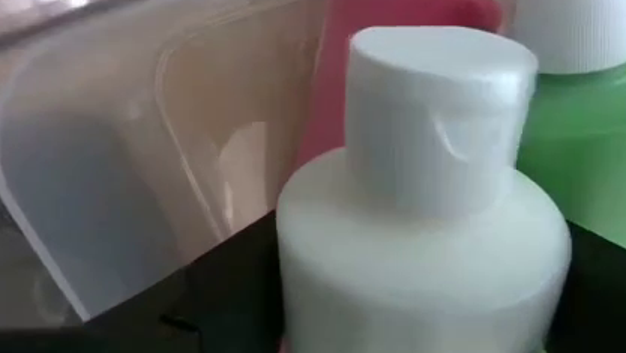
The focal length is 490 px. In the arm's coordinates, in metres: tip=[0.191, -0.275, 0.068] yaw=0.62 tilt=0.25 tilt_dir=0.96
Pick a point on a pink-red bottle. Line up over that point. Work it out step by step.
Pink-red bottle: at (403, 9)
Spot straight below the gripper: (418, 229)
Gap right in the image ≈ 0.003 m
Gap up in the image ≈ 0.047 m
Image right, in the arm's axes = (cos(yaw), sin(yaw)) = (cos(0.62), sin(0.62)) = (0.814, 0.581)
Image up, in the arm's axes = (-sin(yaw), cos(yaw)) = (-0.581, 0.814)
Move = gap right × image right + gap up × image up = 0.003 × (0.814, 0.581) + 0.047 × (-0.581, 0.814) = (-0.025, 0.040) m
New position = tip + move = (0.191, -0.275) + (-0.025, 0.040) = (0.166, -0.235) m
Length of the move = √((-0.025)² + 0.040²) = 0.047 m
Lined up before moving (within 0.02 m)? 0.047 ≥ 0.02, so no
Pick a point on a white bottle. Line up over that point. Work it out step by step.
White bottle: at (416, 256)
Spot straight below the gripper: (418, 229)
Gap right in the image ≈ -0.012 m
Gap up in the image ≈ 0.012 m (as if seen from straight overhead; perspective puts the point's pixel below the landing spot)
Image right, in the arm's axes = (cos(yaw), sin(yaw)) = (cos(0.62), sin(0.62)) = (0.814, 0.581)
Image up, in the arm's axes = (-sin(yaw), cos(yaw)) = (-0.581, 0.814)
Move = gap right × image right + gap up × image up = -0.012 × (0.814, 0.581) + 0.012 × (-0.581, 0.814) = (-0.017, 0.003) m
New position = tip + move = (0.191, -0.275) + (-0.017, 0.003) = (0.174, -0.272) m
Length of the move = √((-0.017)² + 0.003²) = 0.017 m
Lined up before moving (within 0.02 m)? 0.017 < 0.02, so yes
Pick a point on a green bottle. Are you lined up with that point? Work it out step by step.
Green bottle: at (613, 120)
Spot straight below the gripper: (418, 229)
Gap right in the image ≈ 0.034 m
Gap up in the image ≈ 0.026 m
Image right, in the arm's axes = (cos(yaw), sin(yaw)) = (cos(0.62), sin(0.62)) = (0.814, 0.581)
Image up, in the arm's axes = (-sin(yaw), cos(yaw)) = (-0.581, 0.814)
Move = gap right × image right + gap up × image up = 0.034 × (0.814, 0.581) + 0.026 × (-0.581, 0.814) = (0.013, 0.041) m
New position = tip + move = (0.191, -0.275) + (0.013, 0.041) = (0.204, -0.234) m
Length of the move = √(0.013² + 0.041²) = 0.043 m
Lined up (within 0.02 m)? 0.043 ≥ 0.02, so no
